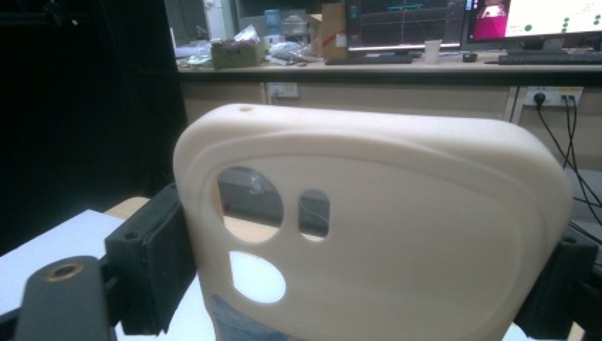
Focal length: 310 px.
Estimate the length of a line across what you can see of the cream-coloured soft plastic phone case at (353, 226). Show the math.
True size: about 8.2 cm
Edges: (186, 216), (556, 240)
Apparent size = sqrt((556 - 186)^2 + (240 - 216)^2) = 371 px
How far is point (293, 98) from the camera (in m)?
1.683
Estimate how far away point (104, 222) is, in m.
0.559
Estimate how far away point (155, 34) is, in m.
1.276
